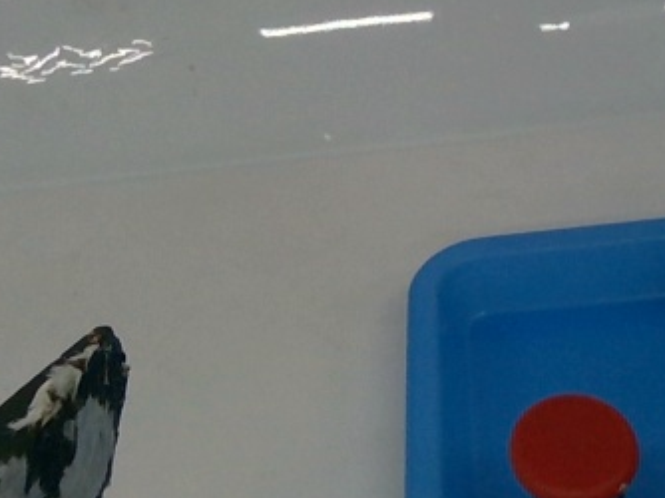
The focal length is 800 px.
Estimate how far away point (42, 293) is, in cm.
46.6
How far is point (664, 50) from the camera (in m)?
0.517
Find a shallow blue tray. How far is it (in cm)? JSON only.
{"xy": [520, 319], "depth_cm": 38.0}
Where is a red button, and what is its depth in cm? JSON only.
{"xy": [574, 445], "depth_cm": 23.8}
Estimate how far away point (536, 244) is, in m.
0.379
